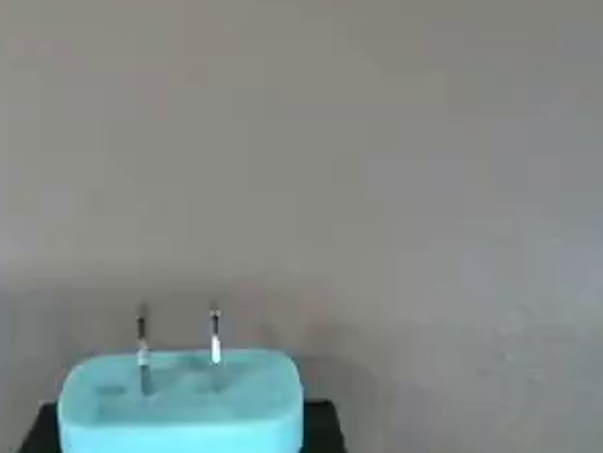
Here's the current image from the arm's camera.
What is the direct line distance between point <551, 394> and point <76, 192>, in metres?
0.113 m

What is the direct line distance between point <312, 103> and point <78, 203>, in metres?
0.059 m

What is the direct line distance between point <41, 292> and point <231, 192>, in metres?
0.049 m

